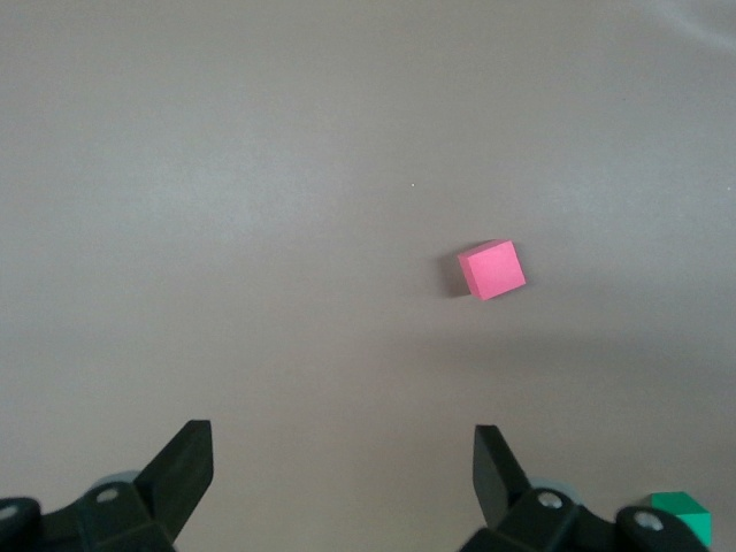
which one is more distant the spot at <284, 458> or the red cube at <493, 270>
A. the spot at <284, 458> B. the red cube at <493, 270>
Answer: A.
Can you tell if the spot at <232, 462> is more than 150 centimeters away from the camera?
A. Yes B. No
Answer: B.
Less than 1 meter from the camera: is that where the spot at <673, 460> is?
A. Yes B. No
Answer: A.
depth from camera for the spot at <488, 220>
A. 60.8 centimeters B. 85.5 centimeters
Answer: A.
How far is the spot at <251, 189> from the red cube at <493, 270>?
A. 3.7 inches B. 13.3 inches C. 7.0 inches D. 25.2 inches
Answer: B.
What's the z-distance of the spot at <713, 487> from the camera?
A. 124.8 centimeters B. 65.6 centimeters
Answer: B.
